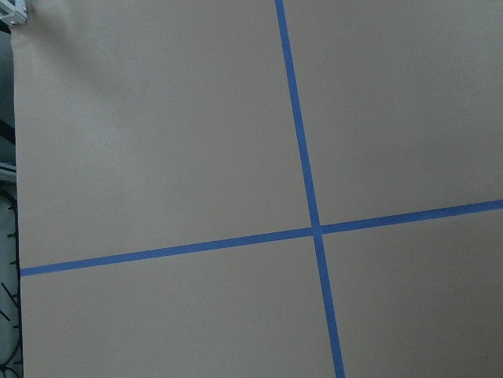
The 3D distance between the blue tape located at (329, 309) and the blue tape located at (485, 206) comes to 20 centimeters.
